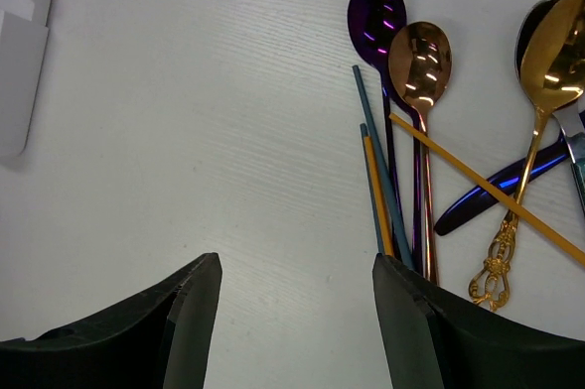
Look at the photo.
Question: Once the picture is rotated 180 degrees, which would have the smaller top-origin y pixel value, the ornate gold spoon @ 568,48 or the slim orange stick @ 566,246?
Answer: The slim orange stick.

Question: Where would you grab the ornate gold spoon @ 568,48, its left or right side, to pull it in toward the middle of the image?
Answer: Left.

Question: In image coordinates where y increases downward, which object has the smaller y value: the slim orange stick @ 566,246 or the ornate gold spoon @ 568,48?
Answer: The ornate gold spoon.

